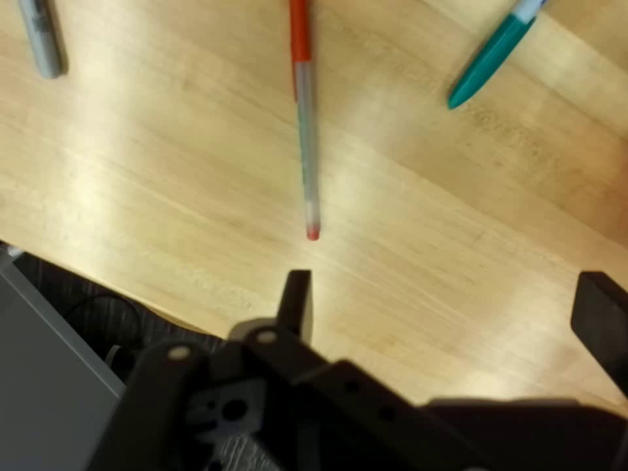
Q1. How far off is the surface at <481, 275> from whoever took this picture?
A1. 0.317 m

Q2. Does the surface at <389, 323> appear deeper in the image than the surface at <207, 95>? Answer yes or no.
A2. Yes

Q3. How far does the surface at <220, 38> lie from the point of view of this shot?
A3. 0.264 m

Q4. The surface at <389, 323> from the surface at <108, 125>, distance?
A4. 0.224 m

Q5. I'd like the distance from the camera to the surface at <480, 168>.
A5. 0.280 m

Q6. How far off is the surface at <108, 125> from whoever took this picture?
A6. 0.297 m

